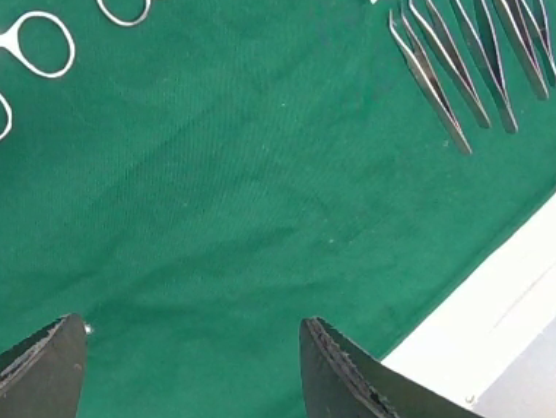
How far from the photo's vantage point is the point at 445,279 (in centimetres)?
43.0

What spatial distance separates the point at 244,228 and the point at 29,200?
123 millimetres

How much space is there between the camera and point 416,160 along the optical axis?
397mm

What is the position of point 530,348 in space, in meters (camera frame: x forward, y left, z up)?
(0.507, -0.215, -0.120)

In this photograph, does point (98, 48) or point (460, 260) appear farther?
point (460, 260)

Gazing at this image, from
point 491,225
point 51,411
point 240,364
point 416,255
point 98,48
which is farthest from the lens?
point 491,225

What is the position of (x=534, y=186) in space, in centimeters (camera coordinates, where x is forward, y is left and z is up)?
(45.9, -19.3, 1.6)

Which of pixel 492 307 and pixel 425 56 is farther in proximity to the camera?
pixel 492 307

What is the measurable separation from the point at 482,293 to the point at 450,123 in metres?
0.140

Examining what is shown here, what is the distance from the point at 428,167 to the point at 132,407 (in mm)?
248

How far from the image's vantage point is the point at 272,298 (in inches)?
14.08

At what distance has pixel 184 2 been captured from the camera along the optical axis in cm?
30.1

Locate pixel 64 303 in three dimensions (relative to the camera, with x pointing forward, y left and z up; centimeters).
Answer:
(28.9, 11.2, -4.9)

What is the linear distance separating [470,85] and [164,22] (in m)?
0.216

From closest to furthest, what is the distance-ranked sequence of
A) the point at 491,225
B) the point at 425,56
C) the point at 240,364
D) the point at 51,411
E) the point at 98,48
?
1. the point at 51,411
2. the point at 98,48
3. the point at 240,364
4. the point at 425,56
5. the point at 491,225

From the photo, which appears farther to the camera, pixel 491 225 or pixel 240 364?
pixel 491 225

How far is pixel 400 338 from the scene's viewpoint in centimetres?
41.5

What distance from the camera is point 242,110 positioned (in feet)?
1.069

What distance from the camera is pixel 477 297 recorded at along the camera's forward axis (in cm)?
45.6

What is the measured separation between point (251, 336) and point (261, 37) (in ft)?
0.577

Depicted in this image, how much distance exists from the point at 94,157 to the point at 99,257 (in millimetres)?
53

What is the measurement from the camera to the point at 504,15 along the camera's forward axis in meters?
0.410

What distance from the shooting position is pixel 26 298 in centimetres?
27.9
